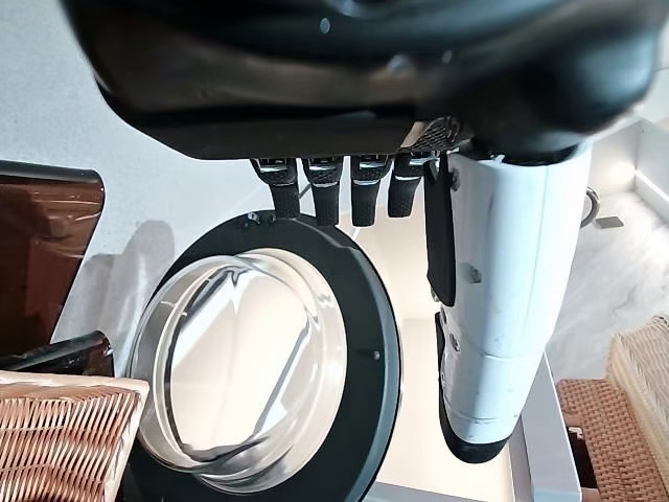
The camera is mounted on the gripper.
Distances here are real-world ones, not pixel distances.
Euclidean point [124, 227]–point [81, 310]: 17.2cm
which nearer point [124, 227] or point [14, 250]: point [14, 250]
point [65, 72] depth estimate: 60.0cm
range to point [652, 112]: 115.6cm
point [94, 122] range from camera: 63.8cm
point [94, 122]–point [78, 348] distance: 47.7cm
